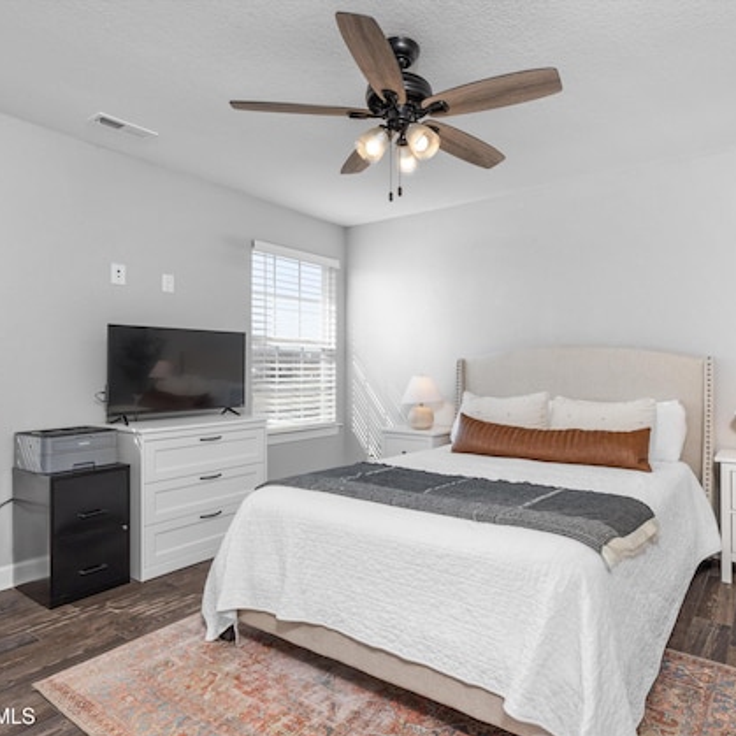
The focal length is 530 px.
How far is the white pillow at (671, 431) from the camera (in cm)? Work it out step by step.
Opposite edges: (674, 399), (664, 462)
True size ~ 38.9 cm
Apparent size = sqrt((674 - 664)**2 + (462 - 399)**2) = 64 px
Distance from the camera = focal length * true size / apparent size = 530 * 38.9 / 64 = 322.1 cm
